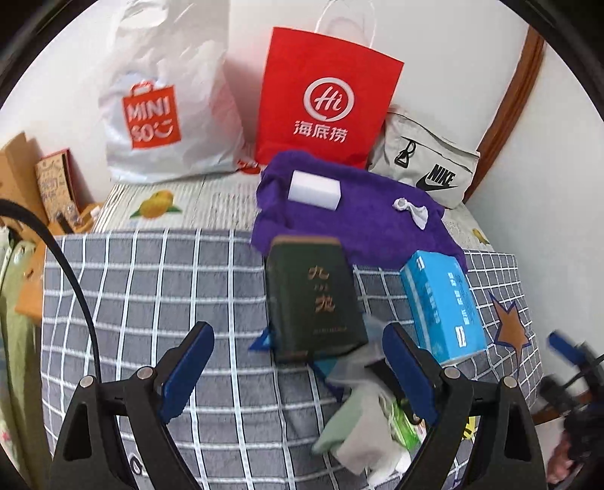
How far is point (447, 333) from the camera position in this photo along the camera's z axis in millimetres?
222

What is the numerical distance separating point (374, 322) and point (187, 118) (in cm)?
36.5

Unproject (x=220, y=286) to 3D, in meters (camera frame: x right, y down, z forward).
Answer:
(-0.089, 0.028, 0.255)

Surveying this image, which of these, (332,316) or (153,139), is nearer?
(332,316)

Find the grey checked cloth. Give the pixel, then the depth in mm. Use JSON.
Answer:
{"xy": [151, 287], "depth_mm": 231}

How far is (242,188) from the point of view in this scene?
0.371 metres

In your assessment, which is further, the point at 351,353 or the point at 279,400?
the point at 351,353

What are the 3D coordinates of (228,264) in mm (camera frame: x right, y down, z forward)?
(-83, 3, 270)

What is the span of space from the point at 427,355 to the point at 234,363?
0.186 m

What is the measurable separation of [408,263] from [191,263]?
295 millimetres

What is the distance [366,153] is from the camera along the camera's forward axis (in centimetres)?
41.6

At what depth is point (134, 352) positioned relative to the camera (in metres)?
0.187

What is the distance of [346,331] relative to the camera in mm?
195

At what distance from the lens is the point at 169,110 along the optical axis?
223 millimetres

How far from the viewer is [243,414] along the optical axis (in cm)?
18.0

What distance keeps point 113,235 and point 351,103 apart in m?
0.424

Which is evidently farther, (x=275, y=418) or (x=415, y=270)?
(x=415, y=270)

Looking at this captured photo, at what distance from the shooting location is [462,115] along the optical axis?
465 millimetres
